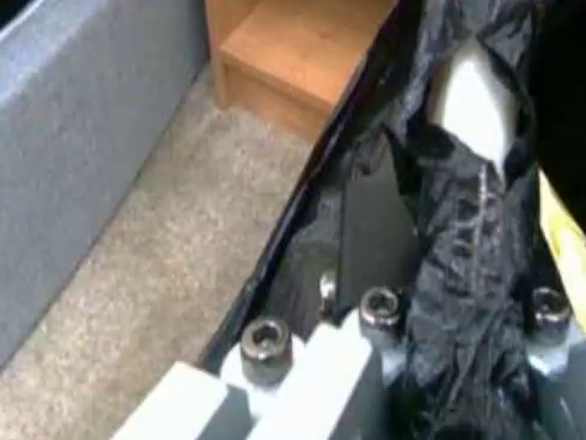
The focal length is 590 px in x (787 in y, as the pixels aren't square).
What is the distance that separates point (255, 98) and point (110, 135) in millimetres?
171

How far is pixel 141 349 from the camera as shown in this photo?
0.55 metres

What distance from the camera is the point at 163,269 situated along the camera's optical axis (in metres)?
0.59

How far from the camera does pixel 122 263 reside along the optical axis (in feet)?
1.97

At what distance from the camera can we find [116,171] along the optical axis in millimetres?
610

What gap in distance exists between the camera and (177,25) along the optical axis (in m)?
0.65

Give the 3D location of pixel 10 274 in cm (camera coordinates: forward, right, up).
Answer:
(51.9, -23.1, -3.2)

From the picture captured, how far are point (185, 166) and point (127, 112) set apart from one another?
8.3 cm

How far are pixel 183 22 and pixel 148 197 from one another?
0.15 meters

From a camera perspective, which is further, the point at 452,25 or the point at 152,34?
the point at 152,34

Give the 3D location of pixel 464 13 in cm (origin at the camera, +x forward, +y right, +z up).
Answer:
(10.8, 3.3, 3.0)

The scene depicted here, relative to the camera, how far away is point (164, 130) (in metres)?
0.69

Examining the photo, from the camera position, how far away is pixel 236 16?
2.194 ft

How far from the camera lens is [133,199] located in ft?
2.10

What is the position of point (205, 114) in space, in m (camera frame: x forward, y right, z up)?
(0.704, -0.101, 0.095)

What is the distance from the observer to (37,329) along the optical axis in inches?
22.26

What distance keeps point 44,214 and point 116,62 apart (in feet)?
0.40

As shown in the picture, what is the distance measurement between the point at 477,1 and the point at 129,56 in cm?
52.4

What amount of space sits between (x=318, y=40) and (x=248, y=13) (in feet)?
0.29
